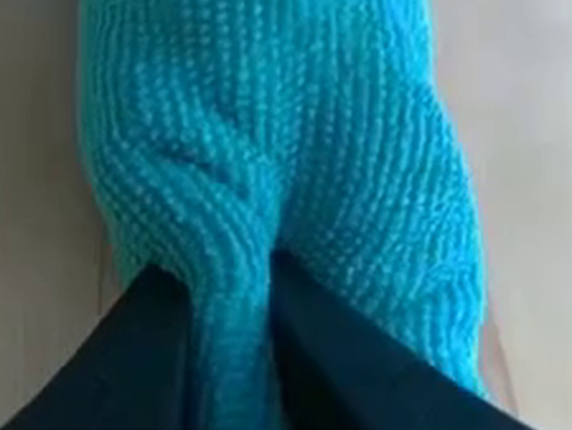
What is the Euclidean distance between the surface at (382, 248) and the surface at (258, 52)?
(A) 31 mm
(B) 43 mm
(A) 31 mm
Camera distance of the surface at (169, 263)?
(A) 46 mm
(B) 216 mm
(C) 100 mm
(C) 100 mm
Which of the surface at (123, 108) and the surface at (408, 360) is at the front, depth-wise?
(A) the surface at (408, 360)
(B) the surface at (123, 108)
(A) the surface at (408, 360)
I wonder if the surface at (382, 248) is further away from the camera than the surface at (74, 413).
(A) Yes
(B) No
(A) Yes
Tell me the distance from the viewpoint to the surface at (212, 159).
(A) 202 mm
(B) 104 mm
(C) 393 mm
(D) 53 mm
(B) 104 mm
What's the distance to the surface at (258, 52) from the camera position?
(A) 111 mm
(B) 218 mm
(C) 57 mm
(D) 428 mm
(A) 111 mm
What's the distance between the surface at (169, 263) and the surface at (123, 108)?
23 mm.
